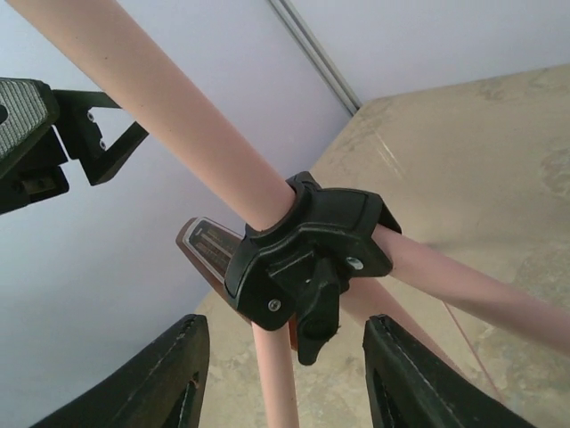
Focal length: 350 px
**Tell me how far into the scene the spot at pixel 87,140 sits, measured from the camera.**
Around 9.2 inches

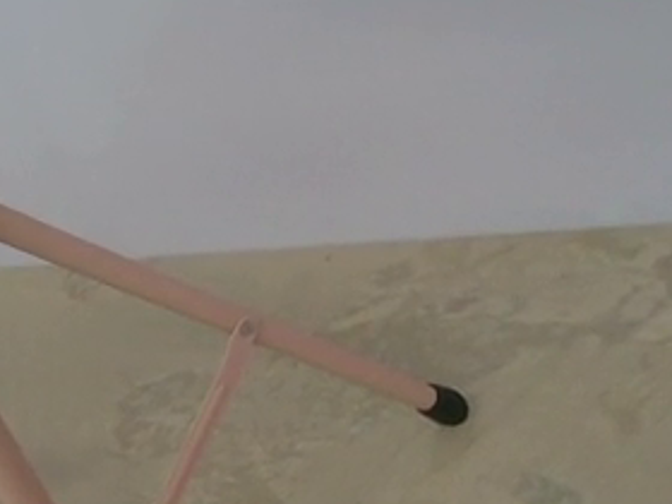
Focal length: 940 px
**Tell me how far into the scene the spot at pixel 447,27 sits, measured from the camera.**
Around 23.1 inches

